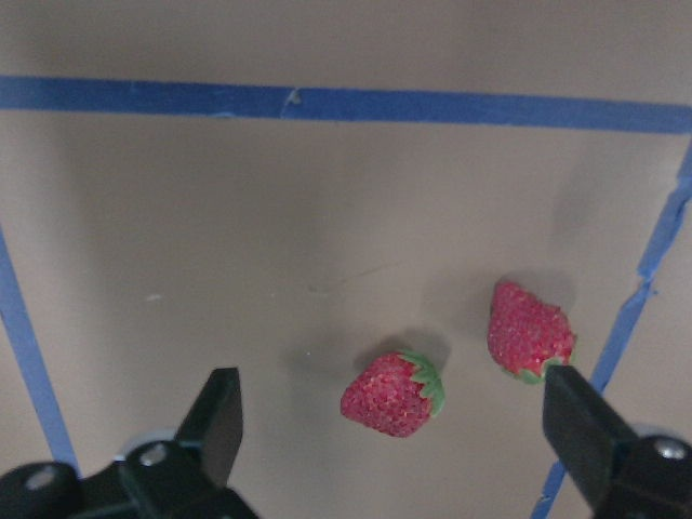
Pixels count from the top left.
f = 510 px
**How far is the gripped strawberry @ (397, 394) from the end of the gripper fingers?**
0.029 metres

